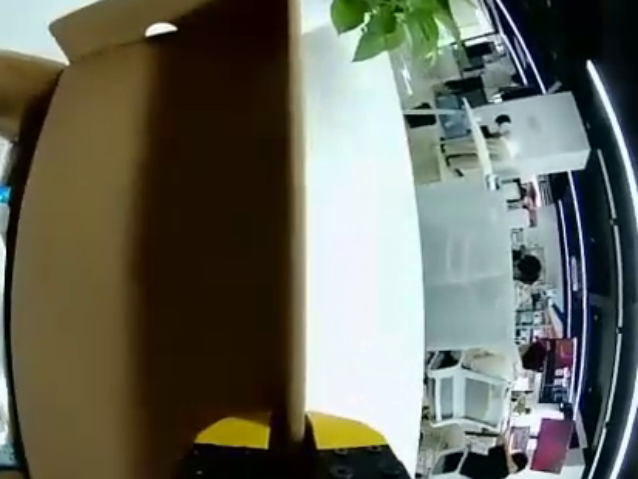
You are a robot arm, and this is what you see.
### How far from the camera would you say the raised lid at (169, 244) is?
13.1 centimetres

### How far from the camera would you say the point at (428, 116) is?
363.6 centimetres

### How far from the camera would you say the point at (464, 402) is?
199.2 centimetres

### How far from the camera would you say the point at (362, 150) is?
65.4 centimetres

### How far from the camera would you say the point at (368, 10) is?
41.3 centimetres

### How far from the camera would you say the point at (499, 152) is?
424.8 centimetres

